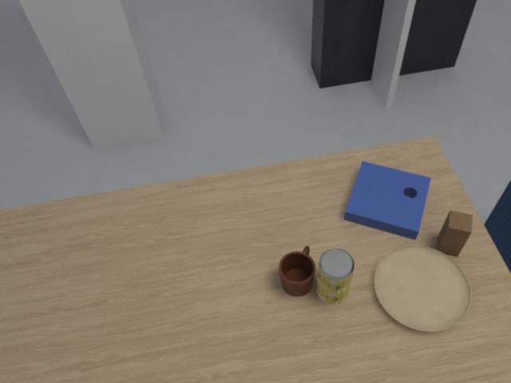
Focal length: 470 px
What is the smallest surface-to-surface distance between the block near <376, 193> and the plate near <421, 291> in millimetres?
23
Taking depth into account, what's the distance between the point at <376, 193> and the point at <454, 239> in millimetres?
199
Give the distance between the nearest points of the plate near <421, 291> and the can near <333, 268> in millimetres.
52
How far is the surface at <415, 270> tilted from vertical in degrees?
90
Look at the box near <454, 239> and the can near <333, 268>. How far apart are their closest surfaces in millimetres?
212
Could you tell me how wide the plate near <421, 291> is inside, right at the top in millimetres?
187
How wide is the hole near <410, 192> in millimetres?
31
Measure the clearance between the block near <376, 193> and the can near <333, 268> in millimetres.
145
